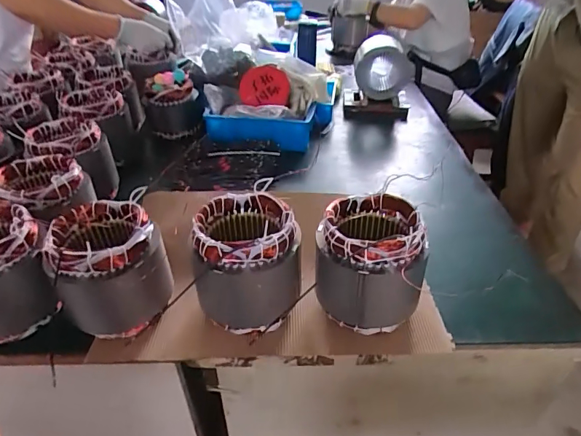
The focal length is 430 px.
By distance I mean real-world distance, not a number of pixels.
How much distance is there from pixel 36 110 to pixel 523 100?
1820mm

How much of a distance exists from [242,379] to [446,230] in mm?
480

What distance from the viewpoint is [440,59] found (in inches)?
79.53

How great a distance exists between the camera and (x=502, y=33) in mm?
2270

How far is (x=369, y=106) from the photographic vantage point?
1.365 metres

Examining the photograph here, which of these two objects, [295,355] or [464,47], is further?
[464,47]

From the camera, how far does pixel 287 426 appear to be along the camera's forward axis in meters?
0.781

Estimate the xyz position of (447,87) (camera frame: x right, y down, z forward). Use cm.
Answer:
(77.1, -63.9, 210.9)

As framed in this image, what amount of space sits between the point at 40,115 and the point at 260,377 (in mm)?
829

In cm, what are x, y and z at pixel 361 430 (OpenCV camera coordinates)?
(12.9, 38.7, 78.2)

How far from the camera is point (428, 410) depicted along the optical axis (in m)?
0.731

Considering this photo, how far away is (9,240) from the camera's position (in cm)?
58.9

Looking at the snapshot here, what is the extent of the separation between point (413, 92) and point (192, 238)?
107.8cm

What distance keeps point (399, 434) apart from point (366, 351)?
11.02 inches

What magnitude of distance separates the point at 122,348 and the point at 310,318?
10.86 inches

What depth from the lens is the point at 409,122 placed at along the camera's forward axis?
1.339 meters

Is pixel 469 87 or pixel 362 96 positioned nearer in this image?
pixel 362 96

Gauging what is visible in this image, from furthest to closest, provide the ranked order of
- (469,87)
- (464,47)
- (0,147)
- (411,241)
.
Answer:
(469,87)
(464,47)
(0,147)
(411,241)

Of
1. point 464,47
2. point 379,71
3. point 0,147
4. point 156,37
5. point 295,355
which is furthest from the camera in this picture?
point 464,47

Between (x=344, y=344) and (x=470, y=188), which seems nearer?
(x=344, y=344)

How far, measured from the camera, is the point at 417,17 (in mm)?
1951

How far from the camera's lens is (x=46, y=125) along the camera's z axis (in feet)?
3.029

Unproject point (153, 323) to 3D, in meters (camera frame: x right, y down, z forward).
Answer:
(-0.207, 0.160, 0.651)
